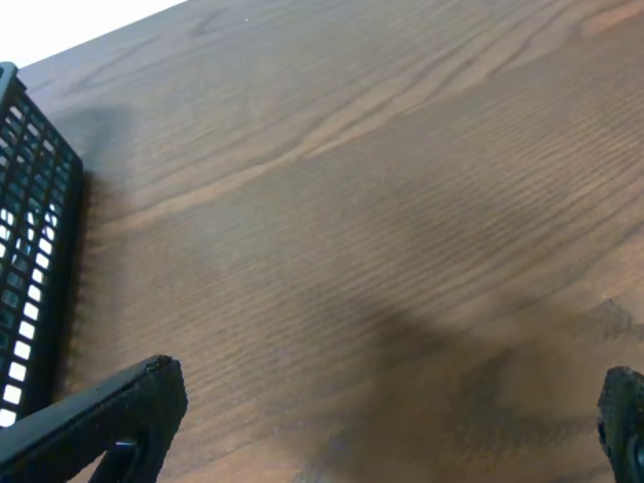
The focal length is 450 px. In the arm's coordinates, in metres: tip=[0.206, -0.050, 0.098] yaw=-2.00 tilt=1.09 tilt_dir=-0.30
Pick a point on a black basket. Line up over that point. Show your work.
Black basket: pixel (15, 161)
Where the gripper would land: (453, 478)
Error right in the picture ≈ -0.249 m
Error up in the picture ≈ 0.171 m
Picture right, in the arm's axes = (cos(yaw), sin(yaw)) = (cos(-2.00), sin(-2.00)) = (-0.416, -0.909)
Picture up, in the arm's axes = (-sin(yaw), cos(yaw)) = (0.909, -0.416)
Move = error right * picture right + error up * picture up = -0.249 * (-0.416, -0.909) + 0.171 * (0.909, -0.416) = (0.259, 0.155) m
New position = tip + move = (0.206, -0.050) + (0.259, 0.155) = (0.465, 0.105) m
Length of the move = sqrt(0.259^2 + 0.155^2) = 0.302 m
Lined up before the move (within 0.02 m)? 0.302 >= 0.02, so no
